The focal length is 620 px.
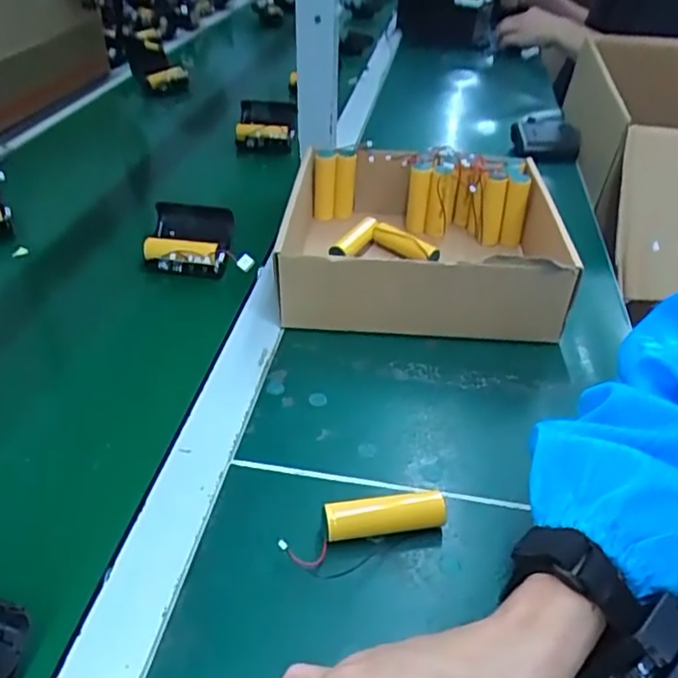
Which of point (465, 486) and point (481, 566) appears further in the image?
point (465, 486)

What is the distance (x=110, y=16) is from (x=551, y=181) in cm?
103.9

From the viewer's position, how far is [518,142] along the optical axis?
83.7cm

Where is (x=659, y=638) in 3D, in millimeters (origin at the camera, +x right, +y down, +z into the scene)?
(122, 114, 238)

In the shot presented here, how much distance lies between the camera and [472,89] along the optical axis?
1.113 meters

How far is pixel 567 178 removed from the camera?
0.800 m

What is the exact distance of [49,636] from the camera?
0.857 m

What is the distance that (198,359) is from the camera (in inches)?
27.56

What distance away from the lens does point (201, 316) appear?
0.653m

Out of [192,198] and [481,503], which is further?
[192,198]

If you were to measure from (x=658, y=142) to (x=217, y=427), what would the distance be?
1.668 feet

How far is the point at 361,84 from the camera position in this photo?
1.085 meters

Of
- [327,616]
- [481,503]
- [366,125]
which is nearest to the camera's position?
[327,616]

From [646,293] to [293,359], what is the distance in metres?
0.367

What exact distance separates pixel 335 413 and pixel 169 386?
1.106 feet

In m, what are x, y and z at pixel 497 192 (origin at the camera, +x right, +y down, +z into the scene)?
(0.155, -0.142, 0.608)

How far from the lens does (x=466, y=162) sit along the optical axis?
0.613 meters

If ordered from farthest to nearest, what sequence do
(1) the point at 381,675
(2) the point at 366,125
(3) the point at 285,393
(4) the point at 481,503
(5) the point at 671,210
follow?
(2) the point at 366,125
(5) the point at 671,210
(3) the point at 285,393
(4) the point at 481,503
(1) the point at 381,675

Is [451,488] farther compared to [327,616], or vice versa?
[451,488]

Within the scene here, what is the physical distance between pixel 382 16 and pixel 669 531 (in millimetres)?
1288

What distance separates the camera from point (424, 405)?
46.2 centimetres

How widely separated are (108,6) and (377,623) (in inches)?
56.13

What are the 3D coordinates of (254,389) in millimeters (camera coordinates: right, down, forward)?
(-64, 38, 472)
